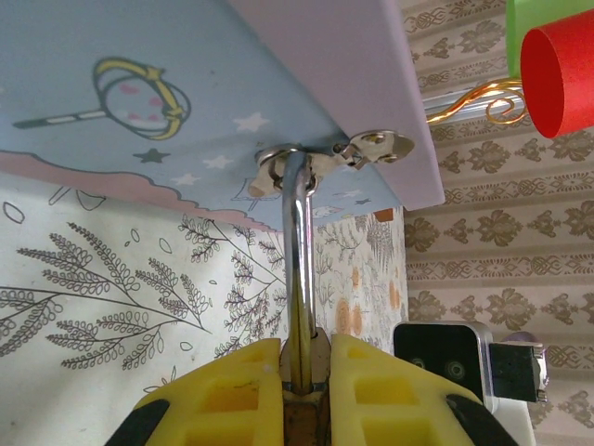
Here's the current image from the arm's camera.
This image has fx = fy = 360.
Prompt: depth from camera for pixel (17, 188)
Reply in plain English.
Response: Somewhere near 85 mm.

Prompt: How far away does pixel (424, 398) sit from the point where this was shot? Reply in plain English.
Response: That's 64 mm.

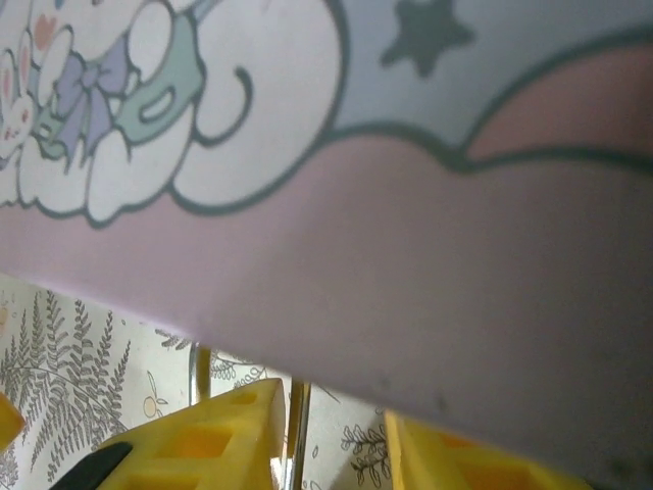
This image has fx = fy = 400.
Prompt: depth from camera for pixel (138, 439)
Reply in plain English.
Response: Somewhere near 66 mm.

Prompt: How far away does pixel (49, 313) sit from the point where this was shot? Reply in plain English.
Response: That's 222 mm.

